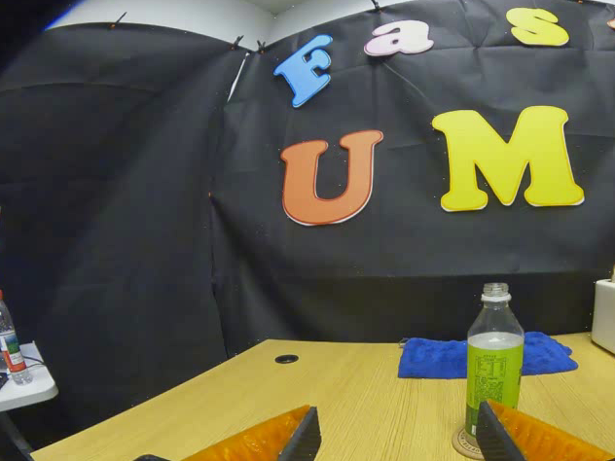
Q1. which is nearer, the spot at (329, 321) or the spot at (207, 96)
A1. Looks like the spot at (329, 321).

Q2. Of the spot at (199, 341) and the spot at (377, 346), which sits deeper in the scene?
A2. The more distant is the spot at (199, 341).

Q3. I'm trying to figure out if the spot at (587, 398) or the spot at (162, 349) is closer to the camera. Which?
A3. The spot at (587, 398) is in front.

